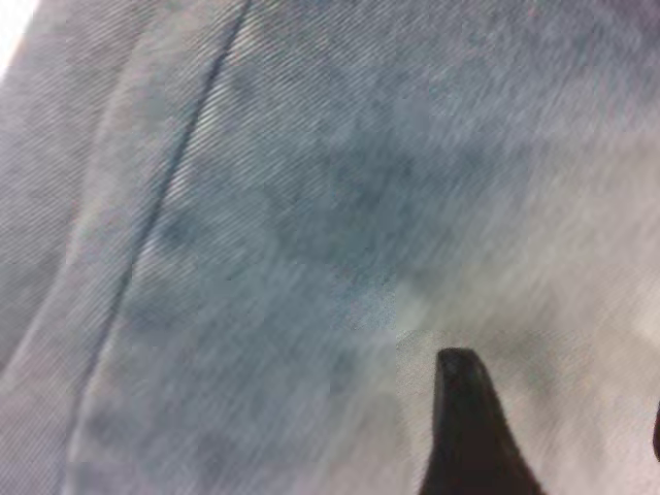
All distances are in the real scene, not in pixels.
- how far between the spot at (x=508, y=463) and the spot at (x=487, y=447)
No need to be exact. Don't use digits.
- four millimetres
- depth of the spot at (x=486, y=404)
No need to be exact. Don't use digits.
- one hundred one millimetres
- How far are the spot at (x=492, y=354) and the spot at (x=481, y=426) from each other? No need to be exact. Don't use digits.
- forty-eight millimetres
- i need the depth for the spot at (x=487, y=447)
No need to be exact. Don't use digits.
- eighty-nine millimetres
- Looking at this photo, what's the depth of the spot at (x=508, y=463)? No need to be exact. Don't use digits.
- eighty-five millimetres
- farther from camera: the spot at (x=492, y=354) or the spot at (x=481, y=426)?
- the spot at (x=492, y=354)
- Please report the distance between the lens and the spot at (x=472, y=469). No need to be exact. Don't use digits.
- eighty-three millimetres
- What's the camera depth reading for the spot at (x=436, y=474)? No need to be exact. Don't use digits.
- eighty-three millimetres
